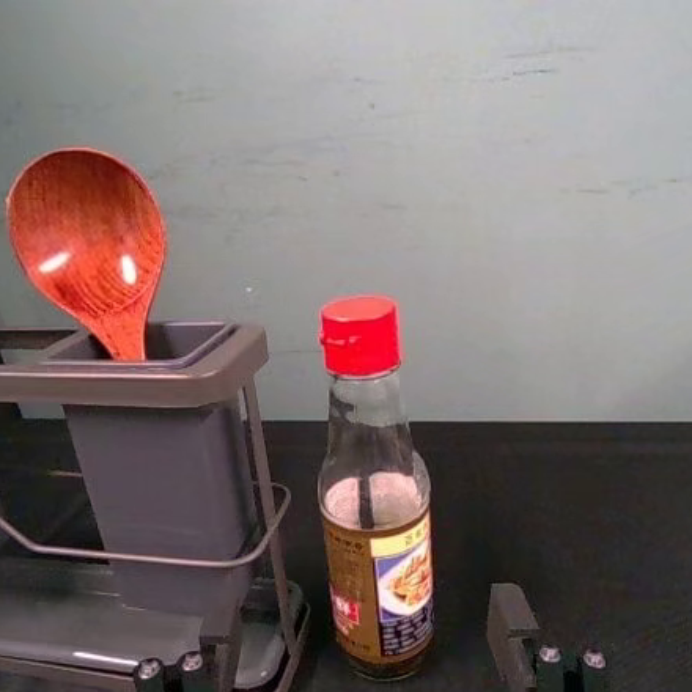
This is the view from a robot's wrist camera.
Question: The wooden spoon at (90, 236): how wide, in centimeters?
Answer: 6.9 centimeters

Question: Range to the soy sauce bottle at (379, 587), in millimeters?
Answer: 260 millimeters

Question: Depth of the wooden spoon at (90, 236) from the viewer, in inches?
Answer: 10.2 inches

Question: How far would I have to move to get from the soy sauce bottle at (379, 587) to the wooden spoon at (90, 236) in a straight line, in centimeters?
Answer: 19.1 centimeters

